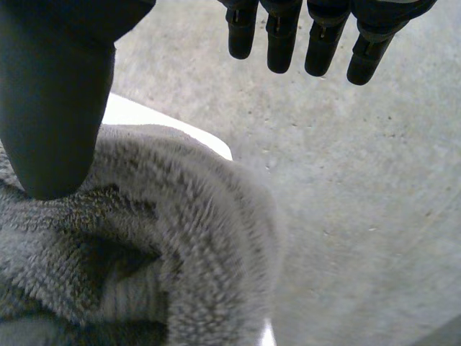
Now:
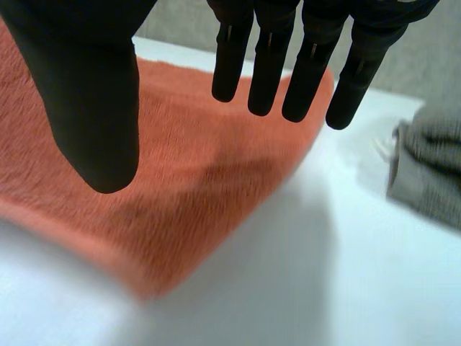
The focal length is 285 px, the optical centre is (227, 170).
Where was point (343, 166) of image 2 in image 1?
out of view
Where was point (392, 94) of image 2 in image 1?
[180, 122]
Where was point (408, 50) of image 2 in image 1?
[193, 76]
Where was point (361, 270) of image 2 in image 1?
out of view
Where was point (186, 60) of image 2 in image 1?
out of view
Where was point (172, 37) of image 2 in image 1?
out of view
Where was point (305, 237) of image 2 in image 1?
out of view
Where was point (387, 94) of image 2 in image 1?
[174, 120]
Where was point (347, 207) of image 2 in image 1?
out of view
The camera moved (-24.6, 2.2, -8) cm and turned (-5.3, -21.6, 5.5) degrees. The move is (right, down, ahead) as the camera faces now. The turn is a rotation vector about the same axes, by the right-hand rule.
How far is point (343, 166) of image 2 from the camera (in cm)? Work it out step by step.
Same point in image 1: out of view, so can't triangulate
Depth: about 26.8 cm
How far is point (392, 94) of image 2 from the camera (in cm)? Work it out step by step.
Same point in image 1: (180, 122)
Lens distortion: small
Corrected for the turn = (180, 122) rotated by (5.3, 21.6, -5.5) degrees = (283, 93)
Disparity in x = 283 - 392 = -109 px
Pixels from centre = 283 - 227 = 56 px
Depth = (focal length * move right - pixels from centre * move ahead) / disparity = (285 * (-24.6) - 56 * (-8)) / (-109) = (-7011 - (-448)) / (-109) = -6563 / (-109) = 60.2 cm
